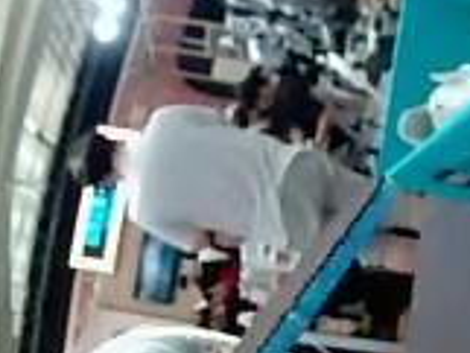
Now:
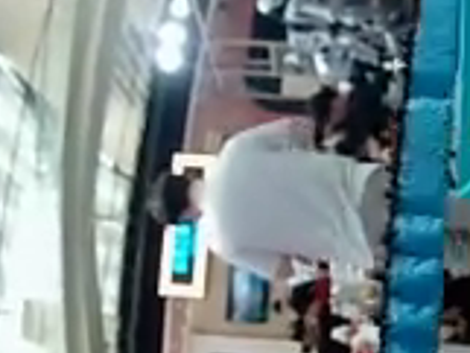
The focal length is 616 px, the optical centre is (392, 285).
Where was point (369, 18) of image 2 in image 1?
[308, 10]
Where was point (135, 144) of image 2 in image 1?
[61, 112]
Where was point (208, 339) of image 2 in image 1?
[114, 315]
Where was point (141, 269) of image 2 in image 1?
[54, 238]
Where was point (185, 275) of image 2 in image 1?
[96, 249]
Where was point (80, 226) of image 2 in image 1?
out of view
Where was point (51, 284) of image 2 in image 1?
out of view
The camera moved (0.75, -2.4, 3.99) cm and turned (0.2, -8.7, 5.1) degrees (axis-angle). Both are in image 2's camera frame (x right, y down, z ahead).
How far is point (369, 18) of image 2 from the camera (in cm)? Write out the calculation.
Same point in image 1: (308, 10)
Lens distortion: too large to triangulate
Estimated depth ≈ 441.9 cm
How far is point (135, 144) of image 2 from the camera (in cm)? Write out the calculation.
Same point in image 1: (61, 112)
Lens distortion: too large to triangulate
Estimated depth ≈ 666.3 cm
